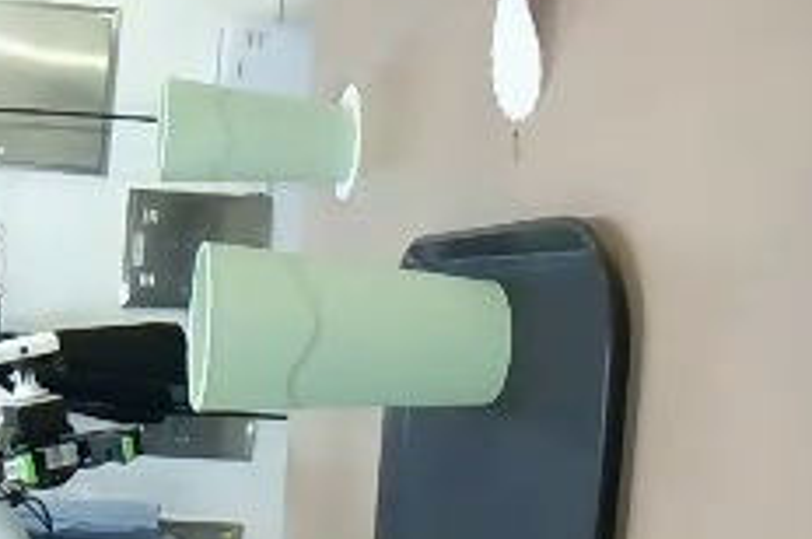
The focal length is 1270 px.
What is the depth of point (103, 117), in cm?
439.5
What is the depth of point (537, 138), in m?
0.614
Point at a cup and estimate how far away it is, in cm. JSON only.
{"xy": [292, 334], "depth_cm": 61.0}
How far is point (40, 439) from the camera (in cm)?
120.1
